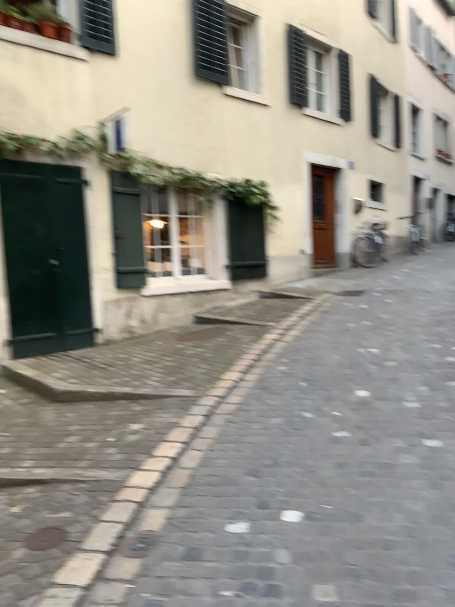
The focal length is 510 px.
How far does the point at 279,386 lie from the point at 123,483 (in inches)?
70.0

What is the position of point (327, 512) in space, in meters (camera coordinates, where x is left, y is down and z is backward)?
(-0.49, 1.03, -2.50)

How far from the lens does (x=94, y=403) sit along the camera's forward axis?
14.2 feet

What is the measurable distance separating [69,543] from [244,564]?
33.3 inches

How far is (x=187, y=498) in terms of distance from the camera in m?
2.77

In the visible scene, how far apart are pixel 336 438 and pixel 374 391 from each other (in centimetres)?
86

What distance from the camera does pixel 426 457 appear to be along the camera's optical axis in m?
2.91

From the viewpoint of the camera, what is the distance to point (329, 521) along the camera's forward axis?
7.96 feet

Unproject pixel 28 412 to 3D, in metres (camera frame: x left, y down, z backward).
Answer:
(1.68, 0.93, -4.27)

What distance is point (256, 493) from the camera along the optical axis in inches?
108

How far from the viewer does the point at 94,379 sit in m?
4.82

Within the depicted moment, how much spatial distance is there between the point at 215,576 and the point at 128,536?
0.54m

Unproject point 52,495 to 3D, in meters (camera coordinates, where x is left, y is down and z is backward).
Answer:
(0.99, 1.09, -2.86)

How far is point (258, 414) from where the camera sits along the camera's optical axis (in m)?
3.80

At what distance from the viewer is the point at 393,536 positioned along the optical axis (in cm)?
229

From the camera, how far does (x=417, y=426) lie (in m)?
3.30

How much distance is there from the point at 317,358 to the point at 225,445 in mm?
1901
